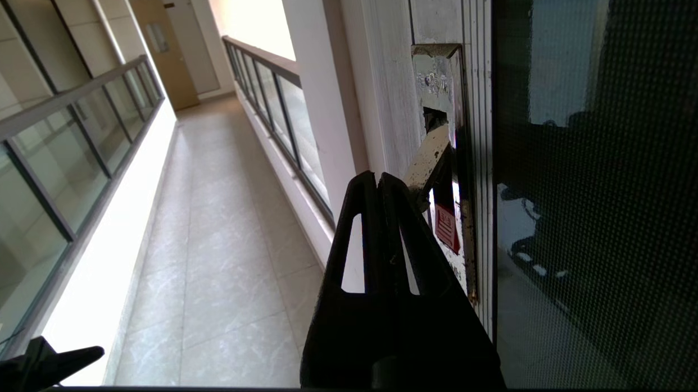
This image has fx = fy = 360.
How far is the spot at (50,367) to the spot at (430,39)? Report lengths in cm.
67.0 centimeters
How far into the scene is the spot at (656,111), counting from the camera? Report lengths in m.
0.212 meters
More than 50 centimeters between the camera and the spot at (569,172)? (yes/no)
no
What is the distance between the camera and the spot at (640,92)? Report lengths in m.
0.216 meters
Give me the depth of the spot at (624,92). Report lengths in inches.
8.9 inches
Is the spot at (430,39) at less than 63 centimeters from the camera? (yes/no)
yes
